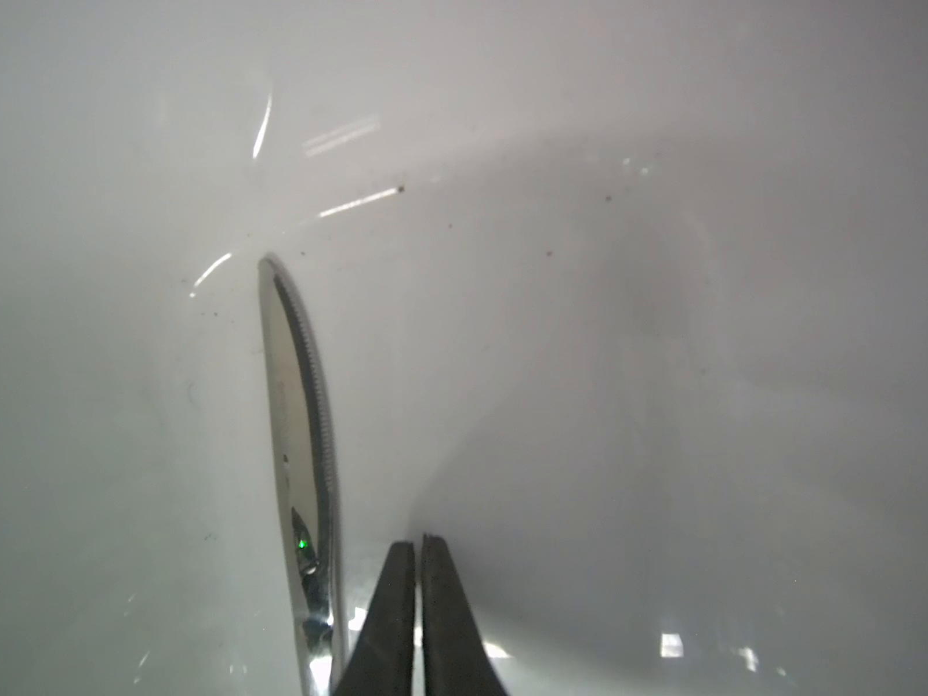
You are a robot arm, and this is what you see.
Q1. The knife located at x=301, y=423, relative to the gripper: left side or right side?
A1. Left

Q2. Depth to the knife located at x=301, y=423, please.
A2. 0.104 meters

Q3. Going by the picture from the wrist, should the gripper shift up or shift down to point at the knife located at x=301, y=423?
A3. Up

